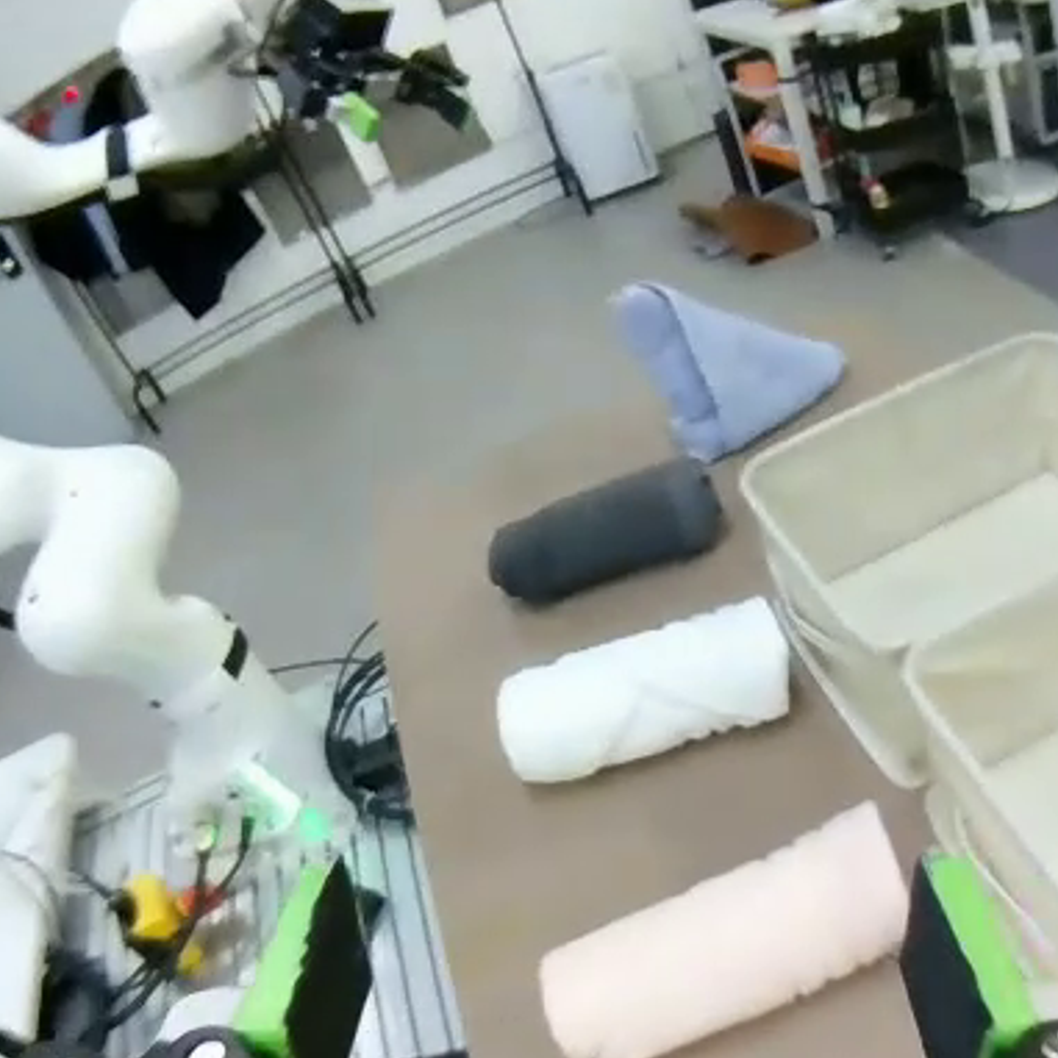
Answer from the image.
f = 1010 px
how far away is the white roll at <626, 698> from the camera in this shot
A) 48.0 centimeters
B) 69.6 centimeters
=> B
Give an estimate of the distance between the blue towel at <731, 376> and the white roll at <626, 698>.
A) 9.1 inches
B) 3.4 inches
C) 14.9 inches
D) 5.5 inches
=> C
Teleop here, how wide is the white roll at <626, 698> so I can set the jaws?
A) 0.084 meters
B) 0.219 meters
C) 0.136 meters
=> A
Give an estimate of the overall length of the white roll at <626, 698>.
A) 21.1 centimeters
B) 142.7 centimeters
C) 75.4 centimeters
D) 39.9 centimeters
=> A
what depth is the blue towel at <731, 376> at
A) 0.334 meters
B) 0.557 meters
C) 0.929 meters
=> C
